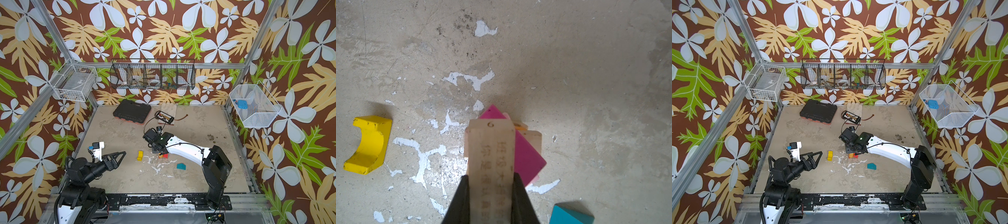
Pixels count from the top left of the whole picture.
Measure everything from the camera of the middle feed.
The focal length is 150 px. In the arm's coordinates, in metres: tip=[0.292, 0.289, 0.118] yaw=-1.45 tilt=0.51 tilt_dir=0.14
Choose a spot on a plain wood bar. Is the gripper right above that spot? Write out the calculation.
Plain wood bar: pixel (490, 146)
Spot straight below the gripper: (485, 184)
Gap right in the picture ≈ 0.003 m
Gap up in the picture ≈ 0.027 m
Picture right, in the arm's axes = (cos(yaw), sin(yaw)) = (cos(-1.45), sin(-1.45)) = (0.121, -0.993)
Picture up, in the arm's axes = (-sin(yaw), cos(yaw)) = (0.993, 0.121)
Move = gap right × picture right + gap up × picture up = 0.003 × (0.121, -0.993) + 0.027 × (0.993, 0.121) = (0.027, 0.000) m
Goal = tip + move = (0.292, 0.289) + (0.027, 0.000) = (0.319, 0.289) m
Distance to move = √(0.027² + 0.000²) = 0.027 m
Lined up (within 0.02 m)? 0.027 ≥ 0.02, so no
